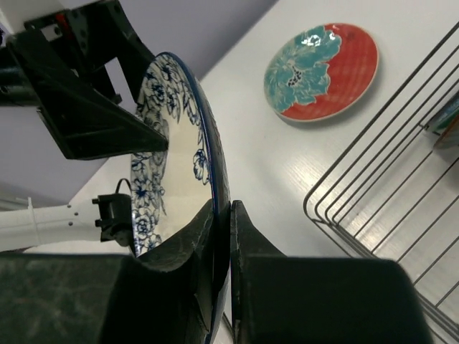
the patterned-rim plate located at (323,71) how wide
Answer in centimetres. Round it.
Answer: about 21 cm
How far off is the dish rack located at (384,202) from whoever took this picture? Answer in centimetres. Round it.
Answer: about 42 cm
Depth to the patterned-rim plate located at (323,71), please. Answer in centimetres. Round it.
Answer: about 54 cm
